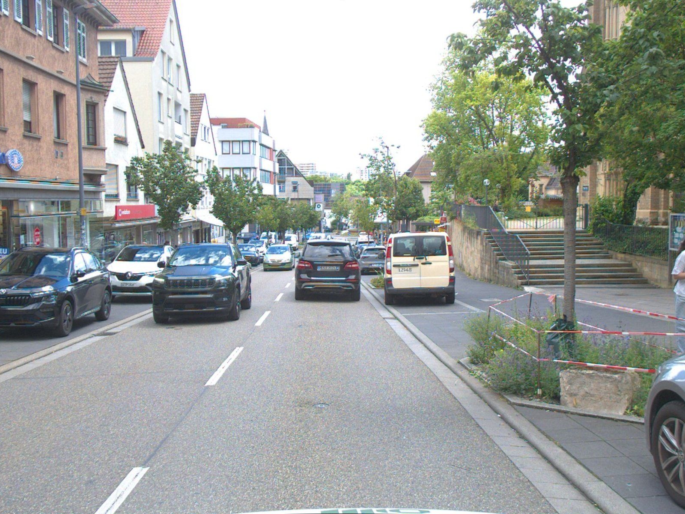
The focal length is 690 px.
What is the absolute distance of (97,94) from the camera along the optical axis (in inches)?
1061

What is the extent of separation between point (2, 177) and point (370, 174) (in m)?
14.0

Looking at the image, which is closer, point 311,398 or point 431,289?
point 311,398

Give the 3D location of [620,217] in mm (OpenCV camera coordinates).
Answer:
(10515, -1413, 26187)

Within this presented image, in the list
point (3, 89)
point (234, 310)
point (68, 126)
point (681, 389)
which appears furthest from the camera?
point (68, 126)

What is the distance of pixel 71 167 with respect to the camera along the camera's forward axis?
25.2m

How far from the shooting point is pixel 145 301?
1978 centimetres

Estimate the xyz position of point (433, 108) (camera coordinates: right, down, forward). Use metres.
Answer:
(7.35, -11.50, 56.01)

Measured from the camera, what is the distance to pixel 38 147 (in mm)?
22220

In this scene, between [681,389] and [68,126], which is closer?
[681,389]

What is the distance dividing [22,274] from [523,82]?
10849mm

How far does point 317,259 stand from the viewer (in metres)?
19.2

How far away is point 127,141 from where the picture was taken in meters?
37.1

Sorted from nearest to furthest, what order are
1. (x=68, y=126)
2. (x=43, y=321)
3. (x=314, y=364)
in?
(x=314, y=364) < (x=43, y=321) < (x=68, y=126)

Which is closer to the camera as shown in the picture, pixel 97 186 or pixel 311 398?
pixel 311 398

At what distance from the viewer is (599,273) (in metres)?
23.0

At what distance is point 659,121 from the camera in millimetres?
20960

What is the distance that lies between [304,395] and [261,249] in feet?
150

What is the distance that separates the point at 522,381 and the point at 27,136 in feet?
62.2

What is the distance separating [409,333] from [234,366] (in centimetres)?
457

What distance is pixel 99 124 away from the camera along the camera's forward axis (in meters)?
27.1

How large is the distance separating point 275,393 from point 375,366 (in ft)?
6.97

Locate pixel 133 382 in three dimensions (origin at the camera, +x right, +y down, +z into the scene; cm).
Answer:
(-248, 141, 819)
